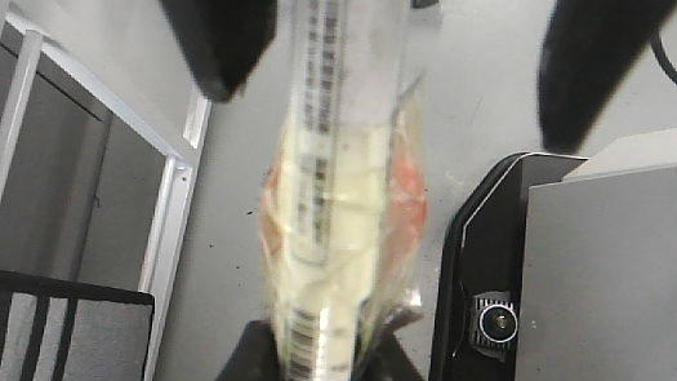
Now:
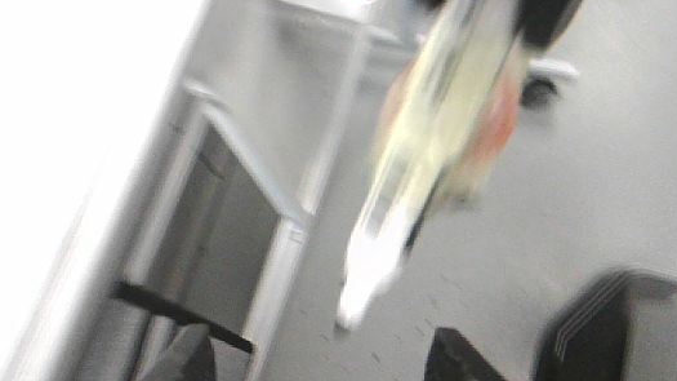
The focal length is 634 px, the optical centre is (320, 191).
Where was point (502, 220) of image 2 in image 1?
hidden
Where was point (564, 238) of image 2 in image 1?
[460, 133]
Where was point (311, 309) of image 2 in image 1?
[222, 239]
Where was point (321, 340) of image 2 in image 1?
[236, 268]
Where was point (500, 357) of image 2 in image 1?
[411, 256]
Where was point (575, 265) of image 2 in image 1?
[472, 158]
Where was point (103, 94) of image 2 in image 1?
out of view
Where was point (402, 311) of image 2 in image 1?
hidden
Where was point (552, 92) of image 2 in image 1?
out of view
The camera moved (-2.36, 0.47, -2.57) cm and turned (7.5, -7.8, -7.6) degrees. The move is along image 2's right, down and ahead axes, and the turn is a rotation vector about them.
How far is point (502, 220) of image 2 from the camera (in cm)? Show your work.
In image 1: hidden, so can't triangulate
Depth by eye: about 108.0 cm
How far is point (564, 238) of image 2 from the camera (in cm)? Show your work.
In image 1: (460, 133)
Lens distortion: small
Corrected for the turn = (460, 133) rotated by (-7.5, 7.8, 7.6) degrees = (555, 241)
Parallax in x = 555 - 564 = -9 px, too small to triangulate
Depth by eye: about 105.4 cm
